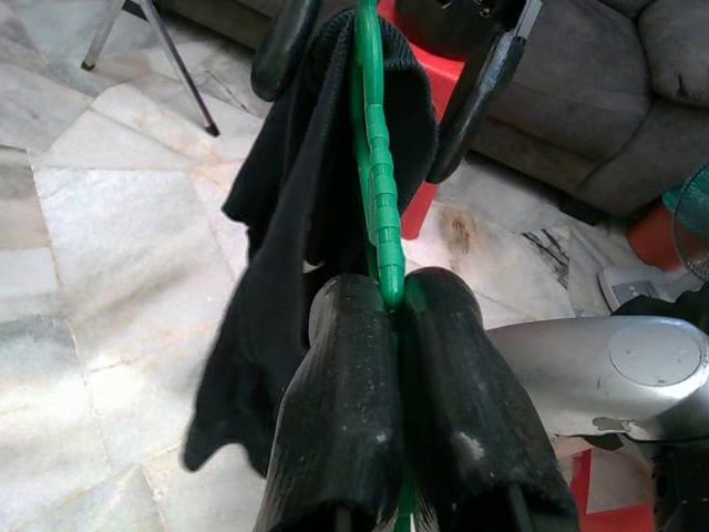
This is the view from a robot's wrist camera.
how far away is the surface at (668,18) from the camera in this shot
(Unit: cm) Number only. 111.9
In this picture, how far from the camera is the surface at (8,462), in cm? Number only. 70.6
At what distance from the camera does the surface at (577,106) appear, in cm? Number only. 118.4
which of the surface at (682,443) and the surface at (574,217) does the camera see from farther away surface at (574,217)
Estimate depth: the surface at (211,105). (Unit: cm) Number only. 127.9
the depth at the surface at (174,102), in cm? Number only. 124.3
